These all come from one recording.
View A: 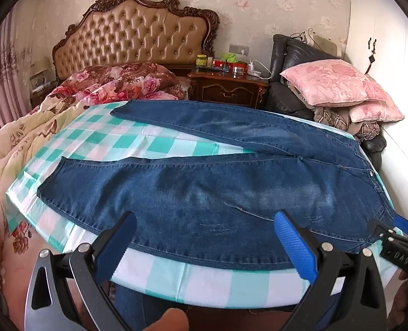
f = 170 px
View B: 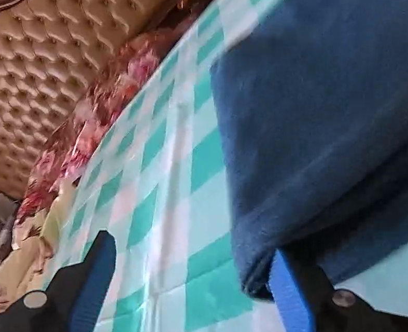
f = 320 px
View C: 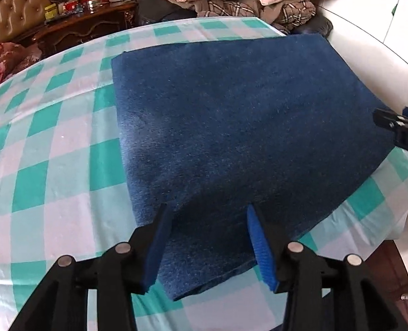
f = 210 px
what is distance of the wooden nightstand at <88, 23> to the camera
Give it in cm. approx. 71.1 centimeters
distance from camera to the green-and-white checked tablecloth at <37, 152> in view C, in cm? approx. 18.8 centimeters
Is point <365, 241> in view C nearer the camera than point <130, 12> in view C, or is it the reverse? point <365, 241> in view C
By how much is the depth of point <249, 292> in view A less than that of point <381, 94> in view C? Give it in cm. 45.1 centimeters
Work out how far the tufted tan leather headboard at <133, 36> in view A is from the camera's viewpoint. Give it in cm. approx. 115.9 centimeters
